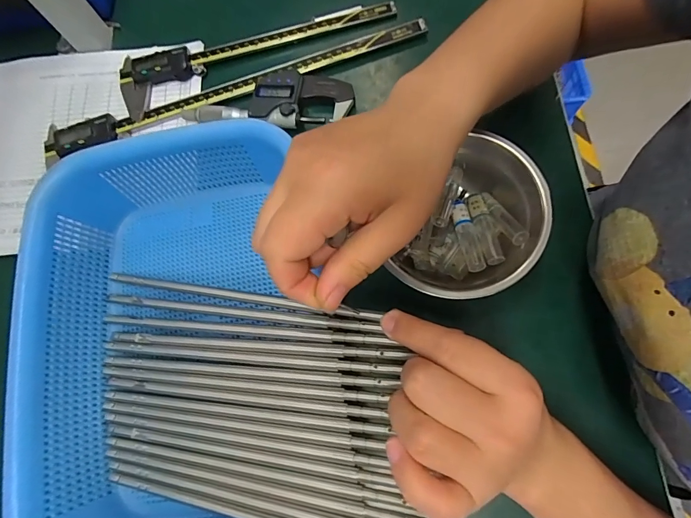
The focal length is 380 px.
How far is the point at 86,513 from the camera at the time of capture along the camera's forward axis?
10.24 inches

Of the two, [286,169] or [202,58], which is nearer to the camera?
[286,169]

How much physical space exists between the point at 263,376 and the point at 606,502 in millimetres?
201

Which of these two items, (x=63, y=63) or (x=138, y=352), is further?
(x=63, y=63)

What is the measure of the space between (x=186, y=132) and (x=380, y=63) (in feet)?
0.660

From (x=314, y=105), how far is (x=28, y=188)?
285 millimetres

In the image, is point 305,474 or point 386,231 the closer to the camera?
point 386,231

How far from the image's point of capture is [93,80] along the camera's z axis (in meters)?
0.389

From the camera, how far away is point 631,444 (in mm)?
259

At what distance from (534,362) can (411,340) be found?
155 millimetres

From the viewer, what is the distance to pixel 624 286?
8.35 inches

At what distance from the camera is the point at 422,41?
0.373 metres

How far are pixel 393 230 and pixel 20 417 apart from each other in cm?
26.5

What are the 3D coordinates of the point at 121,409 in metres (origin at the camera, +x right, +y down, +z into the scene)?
(-0.172, 0.116, 0.295)

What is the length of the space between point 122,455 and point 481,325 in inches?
11.49

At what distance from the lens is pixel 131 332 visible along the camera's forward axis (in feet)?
1.010

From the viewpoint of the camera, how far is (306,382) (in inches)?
9.15

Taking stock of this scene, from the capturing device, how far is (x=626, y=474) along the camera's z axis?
25.0cm

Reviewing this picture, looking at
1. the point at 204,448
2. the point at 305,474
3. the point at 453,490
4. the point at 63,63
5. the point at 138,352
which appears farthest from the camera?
the point at 63,63

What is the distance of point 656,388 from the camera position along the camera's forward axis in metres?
0.199

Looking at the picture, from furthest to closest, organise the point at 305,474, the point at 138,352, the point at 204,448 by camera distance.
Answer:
the point at 138,352, the point at 204,448, the point at 305,474

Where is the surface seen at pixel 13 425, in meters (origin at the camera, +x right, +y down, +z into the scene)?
(-0.208, 0.104, 0.241)

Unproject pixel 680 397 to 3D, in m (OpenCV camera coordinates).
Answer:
(0.162, 0.067, 0.186)
